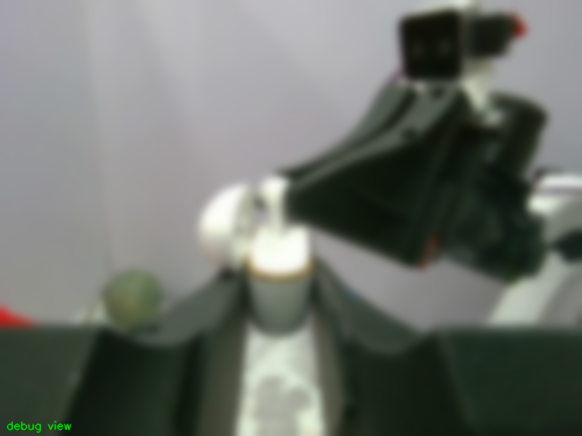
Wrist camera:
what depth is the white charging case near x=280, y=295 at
0.114 meters
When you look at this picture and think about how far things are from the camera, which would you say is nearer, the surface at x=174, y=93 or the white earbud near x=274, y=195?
The white earbud near x=274, y=195
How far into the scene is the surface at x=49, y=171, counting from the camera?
0.708 meters
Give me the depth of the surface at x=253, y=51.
0.676 meters
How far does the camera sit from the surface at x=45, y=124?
0.685 meters
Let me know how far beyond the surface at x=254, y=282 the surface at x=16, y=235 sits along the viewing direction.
0.543 meters
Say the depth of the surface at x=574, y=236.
0.443 meters
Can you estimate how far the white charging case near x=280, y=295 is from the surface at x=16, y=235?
0.737 meters
